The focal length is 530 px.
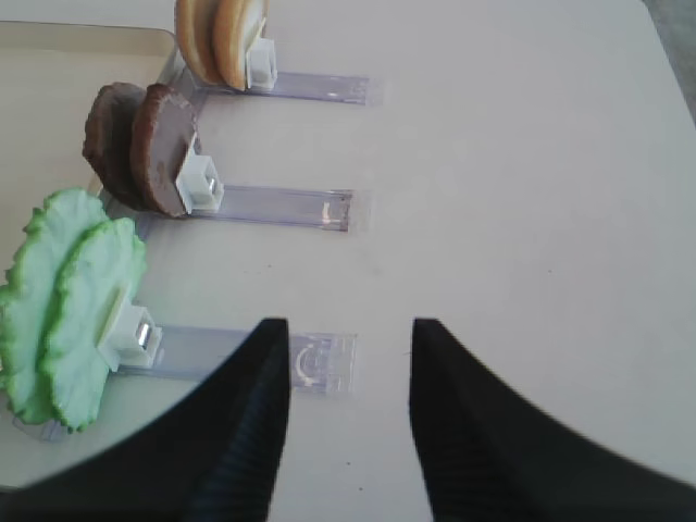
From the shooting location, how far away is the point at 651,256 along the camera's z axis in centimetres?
38.9

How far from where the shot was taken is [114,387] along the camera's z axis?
0.331 meters

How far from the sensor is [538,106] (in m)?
0.488

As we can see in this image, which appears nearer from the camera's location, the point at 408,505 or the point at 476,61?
the point at 408,505

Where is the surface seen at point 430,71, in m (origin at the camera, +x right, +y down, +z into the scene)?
(0.077, -0.169, 0.520)

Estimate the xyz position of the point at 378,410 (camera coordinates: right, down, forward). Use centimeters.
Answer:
(1.7, 10.1, 32.2)

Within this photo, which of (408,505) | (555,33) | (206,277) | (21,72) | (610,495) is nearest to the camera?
(610,495)

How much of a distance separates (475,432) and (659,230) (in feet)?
1.297

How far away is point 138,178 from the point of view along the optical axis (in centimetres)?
33.9

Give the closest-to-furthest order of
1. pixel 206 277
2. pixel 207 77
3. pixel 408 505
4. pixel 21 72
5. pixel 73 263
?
1. pixel 73 263
2. pixel 408 505
3. pixel 206 277
4. pixel 207 77
5. pixel 21 72

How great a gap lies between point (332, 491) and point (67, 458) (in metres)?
0.153

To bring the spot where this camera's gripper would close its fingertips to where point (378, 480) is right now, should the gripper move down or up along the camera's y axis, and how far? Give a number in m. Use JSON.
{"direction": "down", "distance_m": 0.107}

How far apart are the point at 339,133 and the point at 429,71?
12.4cm

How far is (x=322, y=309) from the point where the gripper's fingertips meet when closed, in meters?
0.242

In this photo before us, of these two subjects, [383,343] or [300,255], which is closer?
[383,343]

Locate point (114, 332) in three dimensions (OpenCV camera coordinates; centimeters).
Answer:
(-13.4, 5.0, 30.4)

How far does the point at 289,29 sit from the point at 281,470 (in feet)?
1.442

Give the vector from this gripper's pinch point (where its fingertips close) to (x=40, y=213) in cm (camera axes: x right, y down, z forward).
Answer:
(-14.2, -3.9, 12.3)

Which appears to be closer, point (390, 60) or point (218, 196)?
point (218, 196)

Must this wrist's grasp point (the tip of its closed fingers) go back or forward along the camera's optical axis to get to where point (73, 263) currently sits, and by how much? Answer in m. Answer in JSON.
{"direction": "forward", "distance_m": 0.135}

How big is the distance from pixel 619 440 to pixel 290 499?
191mm

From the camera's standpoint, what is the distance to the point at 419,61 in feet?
1.735

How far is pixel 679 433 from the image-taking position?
314 millimetres

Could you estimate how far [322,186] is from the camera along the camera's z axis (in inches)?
16.89

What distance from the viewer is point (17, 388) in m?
0.236

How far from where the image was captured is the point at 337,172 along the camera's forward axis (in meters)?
0.439

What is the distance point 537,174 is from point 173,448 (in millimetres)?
417
